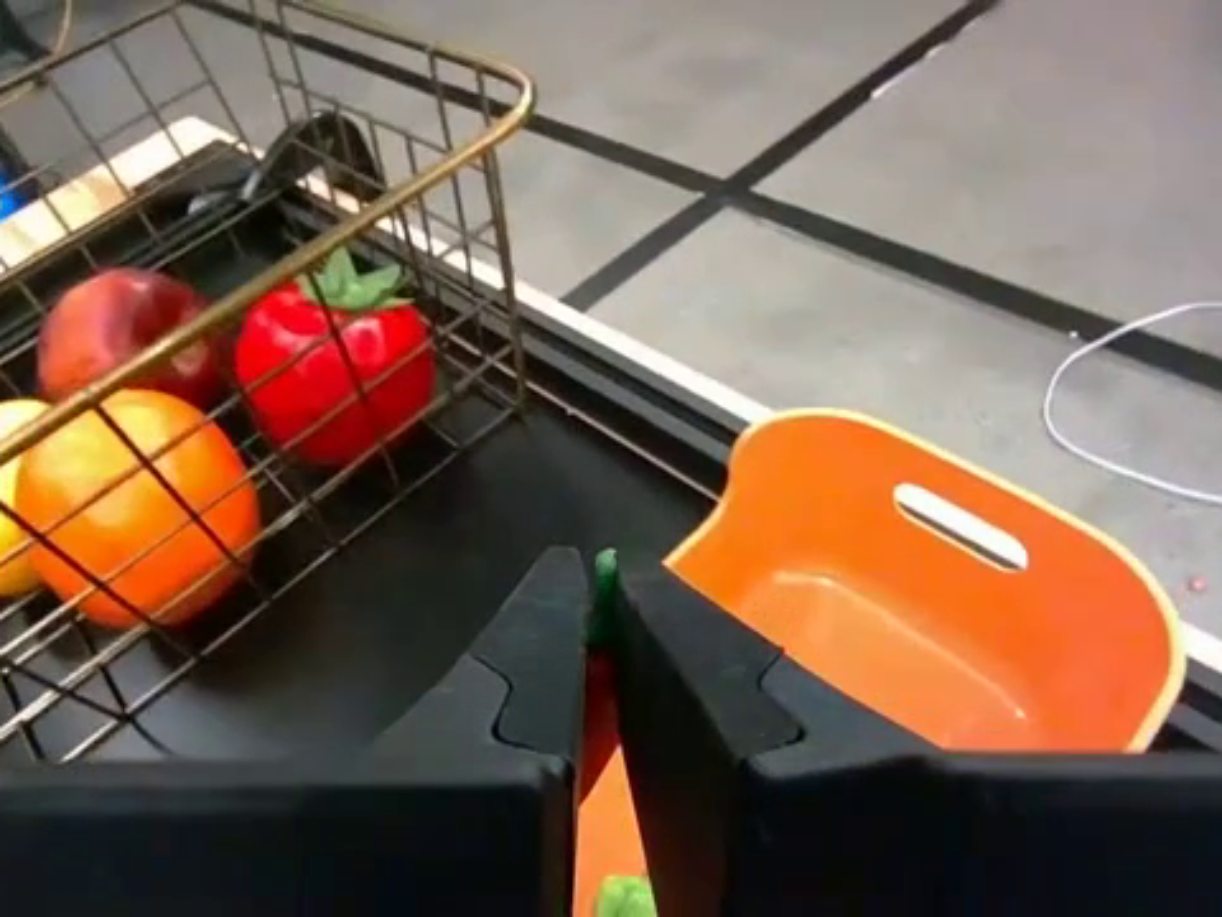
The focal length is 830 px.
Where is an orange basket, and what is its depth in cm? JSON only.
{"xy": [935, 589], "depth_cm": 21.3}
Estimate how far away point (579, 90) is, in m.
2.26
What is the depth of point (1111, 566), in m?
0.17
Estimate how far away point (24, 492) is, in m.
0.25
